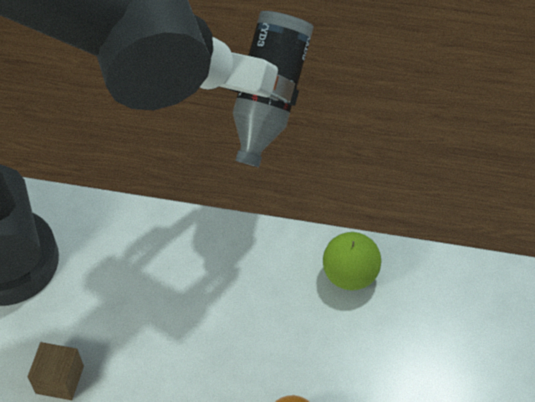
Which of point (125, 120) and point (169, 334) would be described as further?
point (125, 120)

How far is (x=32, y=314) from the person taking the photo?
4.444 feet

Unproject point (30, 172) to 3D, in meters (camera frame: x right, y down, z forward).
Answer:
(-0.514, -0.061, 2.288)

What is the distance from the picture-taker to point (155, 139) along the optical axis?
2.333 metres

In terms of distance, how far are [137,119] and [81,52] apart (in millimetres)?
256

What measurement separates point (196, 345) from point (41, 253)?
23.7 centimetres

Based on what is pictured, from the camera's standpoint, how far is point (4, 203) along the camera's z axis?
49.71 inches

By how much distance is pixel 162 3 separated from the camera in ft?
3.238

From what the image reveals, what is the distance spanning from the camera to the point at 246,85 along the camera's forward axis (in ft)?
3.734

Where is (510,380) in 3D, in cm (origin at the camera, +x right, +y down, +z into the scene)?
(29.5, 21.8, 128.3)

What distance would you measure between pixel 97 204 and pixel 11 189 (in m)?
0.165

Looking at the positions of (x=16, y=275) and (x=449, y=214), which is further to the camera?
(x=449, y=214)

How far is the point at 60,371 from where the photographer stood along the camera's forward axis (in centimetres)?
125.4

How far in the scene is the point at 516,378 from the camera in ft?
4.213

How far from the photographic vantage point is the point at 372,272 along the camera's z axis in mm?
1320

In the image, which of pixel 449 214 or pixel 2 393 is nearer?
pixel 2 393

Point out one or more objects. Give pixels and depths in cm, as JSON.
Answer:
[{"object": "bottle", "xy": [268, 113], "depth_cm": 126.0}]

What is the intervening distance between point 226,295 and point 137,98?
0.416 m
